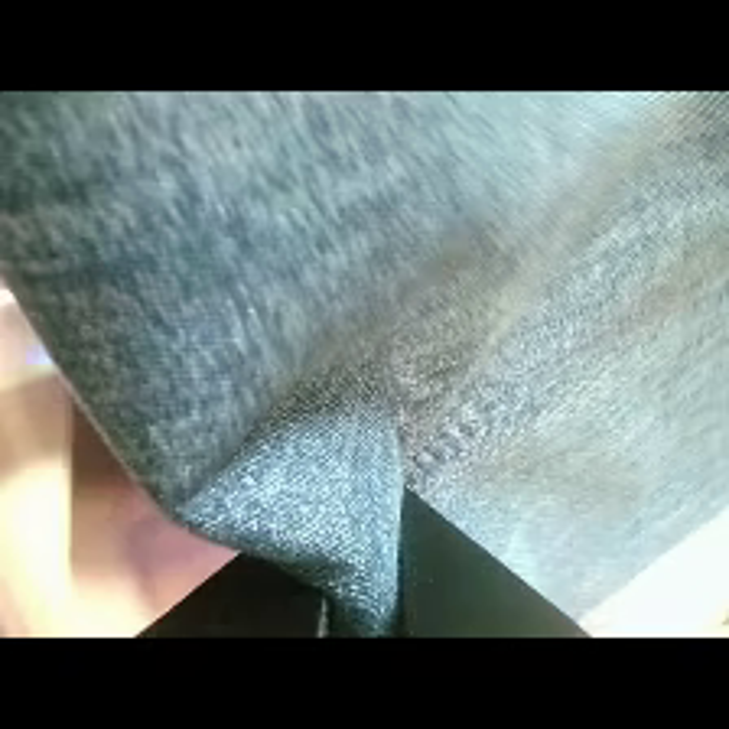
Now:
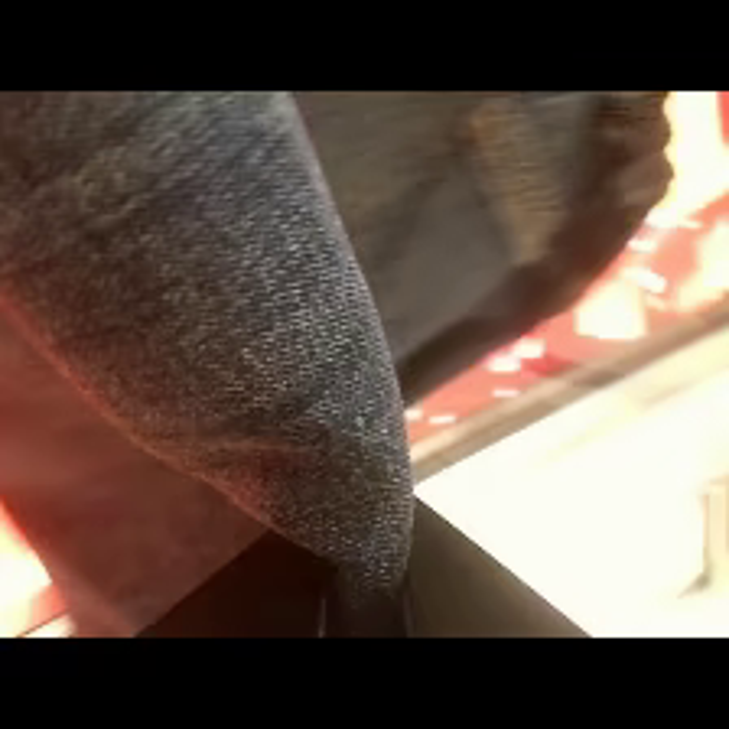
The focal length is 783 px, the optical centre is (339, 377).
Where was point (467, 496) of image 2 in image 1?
[612, 597]
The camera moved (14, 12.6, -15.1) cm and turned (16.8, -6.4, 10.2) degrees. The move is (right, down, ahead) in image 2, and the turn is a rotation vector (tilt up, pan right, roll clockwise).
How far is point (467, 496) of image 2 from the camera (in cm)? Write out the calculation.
In image 1: (612, 597)
Lens distortion: small
With the camera's turn undone = (612, 597) rotated by (-16.8, 6.4, -10.2) degrees = (825, 821)
Parallax in x = 825 - 467 = 358 px
Pixels from centre = 825 - 339 = 486 px
Depth = (focal length * move right - pixels from centre * move ahead) / parallax = (783 * 14 - 486 * (-15.1)) / 358 = (10962 - (-7338.6)) / 358 = 18300.6 / 358 = 51.1 cm
